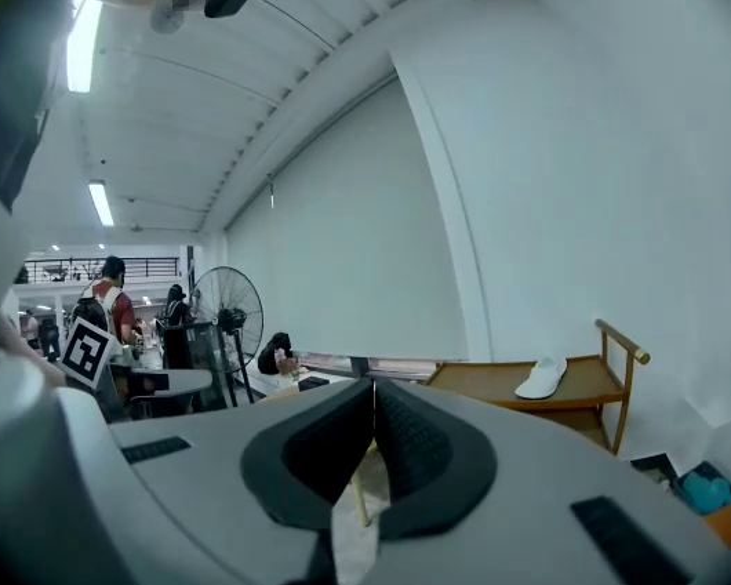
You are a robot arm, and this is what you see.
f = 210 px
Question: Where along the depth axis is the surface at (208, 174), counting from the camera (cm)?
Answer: Around 216.4 cm.

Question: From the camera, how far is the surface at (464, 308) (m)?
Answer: Around 0.848 m.

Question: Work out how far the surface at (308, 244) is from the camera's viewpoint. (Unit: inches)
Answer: Around 66.9 in.

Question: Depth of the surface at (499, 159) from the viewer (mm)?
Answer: Around 677 mm.

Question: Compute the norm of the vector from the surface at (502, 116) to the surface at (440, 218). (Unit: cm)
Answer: Around 58.0 cm.

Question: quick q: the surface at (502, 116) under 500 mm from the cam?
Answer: No.

